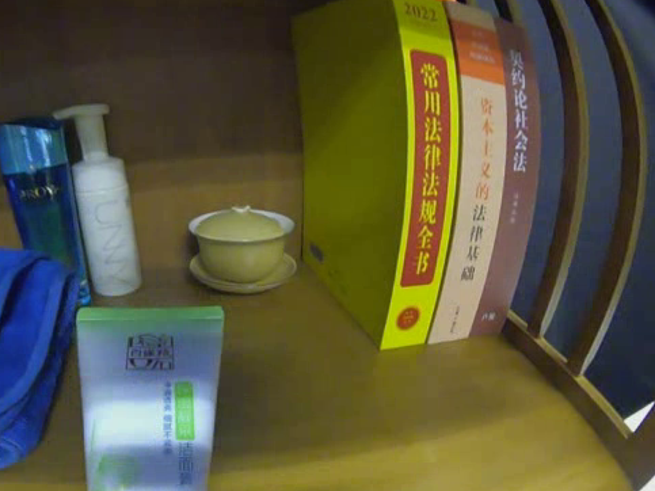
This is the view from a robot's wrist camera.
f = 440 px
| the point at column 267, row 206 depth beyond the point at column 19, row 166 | 158 mm |
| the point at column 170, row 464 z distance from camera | 99 mm |
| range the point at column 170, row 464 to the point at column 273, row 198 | 335 mm |
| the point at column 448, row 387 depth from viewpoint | 269 mm |
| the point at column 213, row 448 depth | 195 mm |
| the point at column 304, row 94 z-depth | 378 mm |
